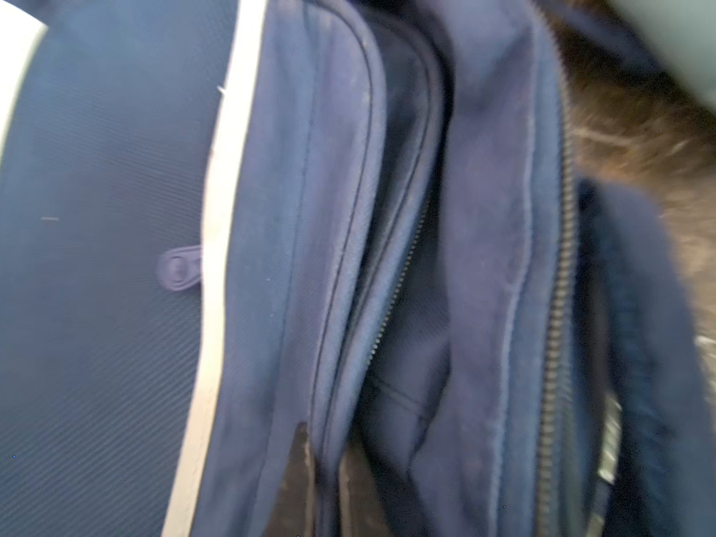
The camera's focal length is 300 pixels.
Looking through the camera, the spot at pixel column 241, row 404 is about 10.2 cm away.
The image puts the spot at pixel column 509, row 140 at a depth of 7.1 cm.
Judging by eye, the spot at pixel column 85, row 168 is 12.7 cm from the camera.
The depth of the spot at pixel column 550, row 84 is 6.8 cm.
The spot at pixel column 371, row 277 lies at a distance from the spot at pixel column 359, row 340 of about 1.6 cm.
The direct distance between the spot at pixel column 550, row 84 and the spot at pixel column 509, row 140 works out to 1.2 cm.
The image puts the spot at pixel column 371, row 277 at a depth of 8.4 cm.
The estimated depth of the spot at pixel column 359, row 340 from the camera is 8.1 cm.
